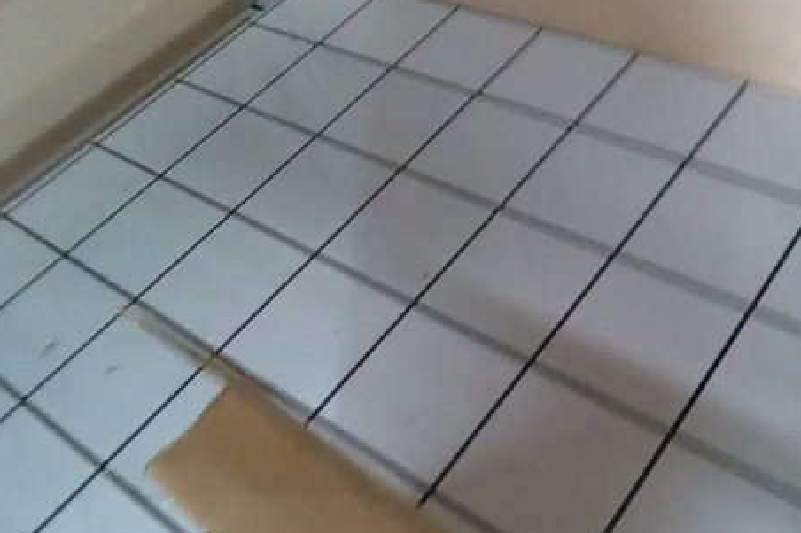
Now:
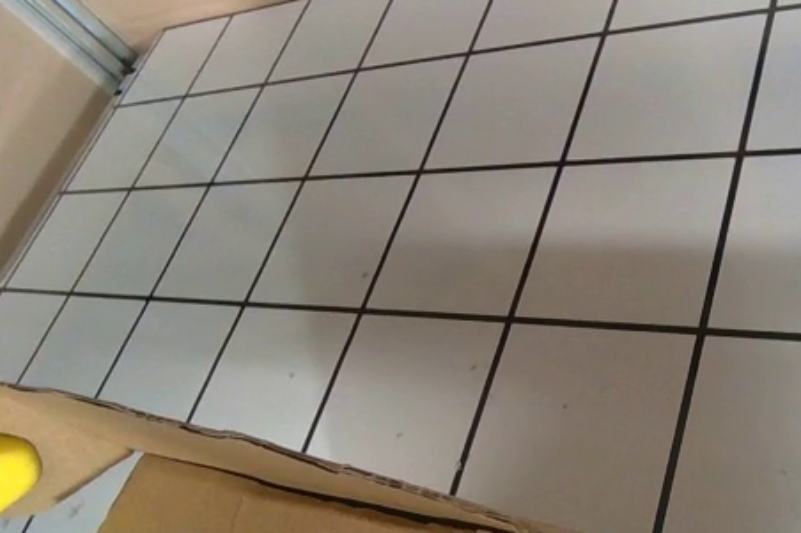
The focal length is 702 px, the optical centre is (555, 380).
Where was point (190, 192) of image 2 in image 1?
[295, 134]
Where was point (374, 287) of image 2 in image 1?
[428, 290]
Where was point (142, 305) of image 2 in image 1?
[223, 216]
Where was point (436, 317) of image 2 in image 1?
[471, 337]
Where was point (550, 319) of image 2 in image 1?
[561, 374]
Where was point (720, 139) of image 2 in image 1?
[743, 283]
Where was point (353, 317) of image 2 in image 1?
[402, 307]
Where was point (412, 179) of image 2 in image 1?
[488, 214]
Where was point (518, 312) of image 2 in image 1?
[539, 359]
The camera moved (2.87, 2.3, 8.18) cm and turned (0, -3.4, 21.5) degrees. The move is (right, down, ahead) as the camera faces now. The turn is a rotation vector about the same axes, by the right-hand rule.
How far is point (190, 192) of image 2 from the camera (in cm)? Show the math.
Same point in image 1: (295, 134)
Lens distortion: small
With the camera's turn undone = (295, 134) rotated by (0, 3.4, -21.5) degrees = (271, 242)
Shift in x = 271 − 190 = 81 px
Pixels from centre = 271 − 555 = -284 px
Depth = (focal length × move right − pixels from centre × move ahead) ÷ shift = (702 × 2.87 − (-284) × 8.18) ÷ 81 = (2014.74 − (-2323.12)) ÷ 81 = 4337.86 ÷ 81 = 53.6 cm
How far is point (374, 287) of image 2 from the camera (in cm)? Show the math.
Same point in image 1: (428, 290)
Lens distortion: small
With the camera's turn undone = (428, 290) rotated by (0, 3.4, -21.5) degrees = (446, 336)
Shift in x = 446 − 374 = 72 px
Pixels from centre = 446 − 555 = -109 px
Depth = (focal length × move right − pixels from centre × move ahead) ÷ shift = (702 × 2.87 − (-109) × 8.18) ÷ 72 = (2014.74 − (-891.62)) ÷ 72 = 2906.36 ÷ 72 = 40.4 cm
